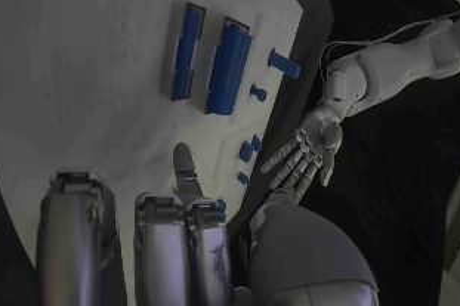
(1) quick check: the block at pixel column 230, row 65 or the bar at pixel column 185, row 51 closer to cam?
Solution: The bar, by the look of it.
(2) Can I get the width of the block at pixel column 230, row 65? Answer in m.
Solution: It measures about 0.027 m.
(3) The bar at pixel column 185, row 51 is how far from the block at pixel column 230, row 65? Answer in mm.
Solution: ~42 mm
